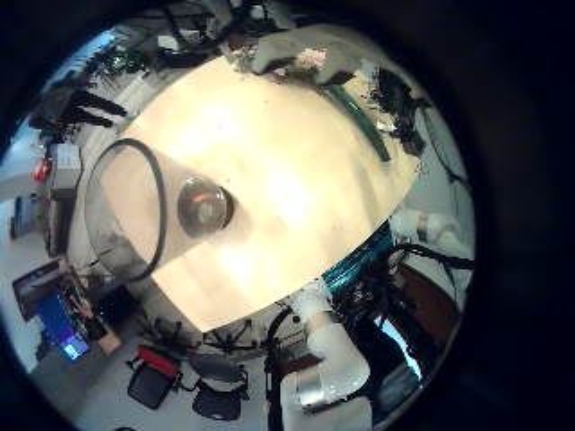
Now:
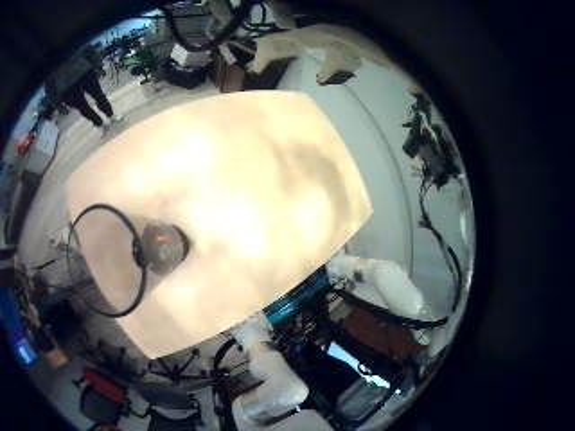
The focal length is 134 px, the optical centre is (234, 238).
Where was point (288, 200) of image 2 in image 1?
[337, 140]
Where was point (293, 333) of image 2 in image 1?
[352, 303]
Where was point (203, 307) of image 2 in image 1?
[255, 273]
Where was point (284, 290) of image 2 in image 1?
[345, 252]
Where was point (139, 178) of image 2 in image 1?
[167, 149]
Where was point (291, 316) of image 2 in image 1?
[352, 283]
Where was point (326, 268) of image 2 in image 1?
[388, 224]
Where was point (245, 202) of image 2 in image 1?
[288, 146]
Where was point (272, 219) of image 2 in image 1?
[323, 163]
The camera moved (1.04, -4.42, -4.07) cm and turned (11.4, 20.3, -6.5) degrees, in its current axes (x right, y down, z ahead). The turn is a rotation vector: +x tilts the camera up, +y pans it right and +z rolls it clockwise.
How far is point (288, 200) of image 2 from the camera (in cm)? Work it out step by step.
Match in image 1: (337, 140)
Lens distortion: too large to triangulate
Estimated depth ≈ 40.0 cm
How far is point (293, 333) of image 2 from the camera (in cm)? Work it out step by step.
Match in image 1: (352, 303)
Lens distortion: too large to triangulate
Estimated depth ≈ 52.4 cm
